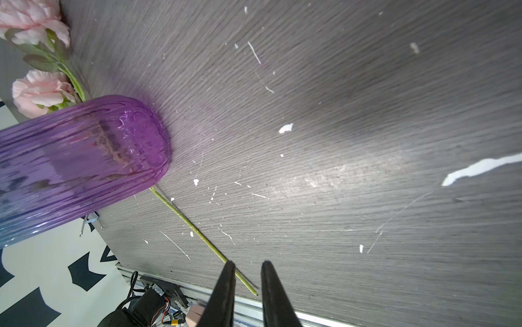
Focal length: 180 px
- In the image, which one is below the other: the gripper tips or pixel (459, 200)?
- In the image, the gripper tips are below pixel (459, 200).
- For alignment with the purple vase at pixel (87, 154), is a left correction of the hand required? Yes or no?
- Yes
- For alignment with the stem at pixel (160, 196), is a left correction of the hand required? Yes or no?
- Yes
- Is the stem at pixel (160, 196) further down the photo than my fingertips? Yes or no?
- No.
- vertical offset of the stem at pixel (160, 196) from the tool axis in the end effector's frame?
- Shift 8.1 cm down.
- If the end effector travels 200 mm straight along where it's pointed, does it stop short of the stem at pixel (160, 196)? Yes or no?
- No
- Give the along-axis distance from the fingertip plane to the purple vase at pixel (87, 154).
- 9.7 cm ahead.
